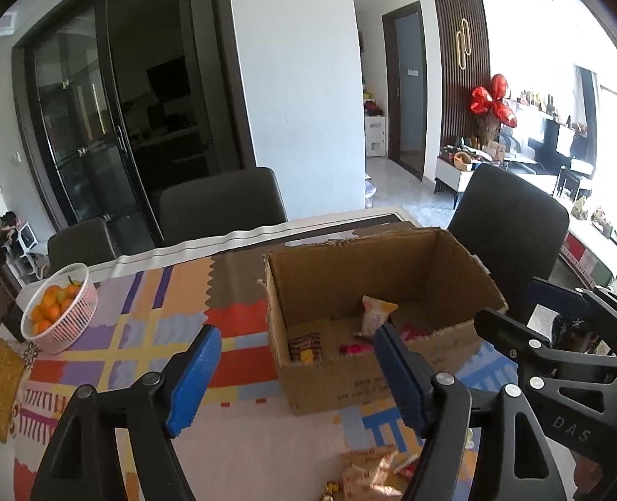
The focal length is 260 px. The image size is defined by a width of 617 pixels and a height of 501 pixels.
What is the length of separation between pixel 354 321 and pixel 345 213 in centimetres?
35.6

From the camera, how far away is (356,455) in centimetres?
20.8

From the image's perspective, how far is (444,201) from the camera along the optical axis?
7.498 feet

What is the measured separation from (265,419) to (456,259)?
1.030ft

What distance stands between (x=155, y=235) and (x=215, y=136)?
75.7 centimetres

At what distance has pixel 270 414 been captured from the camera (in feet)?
0.90

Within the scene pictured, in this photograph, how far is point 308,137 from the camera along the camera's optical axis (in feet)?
4.07

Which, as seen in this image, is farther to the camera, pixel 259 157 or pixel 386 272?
pixel 259 157

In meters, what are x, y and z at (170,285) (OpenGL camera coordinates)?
(-0.294, -0.073, -0.487)

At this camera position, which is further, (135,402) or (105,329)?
(105,329)

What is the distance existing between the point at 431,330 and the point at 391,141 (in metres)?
3.49

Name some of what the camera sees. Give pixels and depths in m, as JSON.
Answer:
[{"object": "open cardboard box", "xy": [330, 383], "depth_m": 0.206}, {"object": "brown-red packet", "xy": [306, 347], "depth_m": 0.339}]

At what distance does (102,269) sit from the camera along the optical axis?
0.56m

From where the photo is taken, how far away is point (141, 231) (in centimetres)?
149.9

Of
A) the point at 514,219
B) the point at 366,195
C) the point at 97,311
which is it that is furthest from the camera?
the point at 366,195

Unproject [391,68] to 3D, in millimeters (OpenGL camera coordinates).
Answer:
(1115, 2410, -2614)

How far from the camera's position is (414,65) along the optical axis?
2.50 meters

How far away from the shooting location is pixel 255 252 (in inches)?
21.90
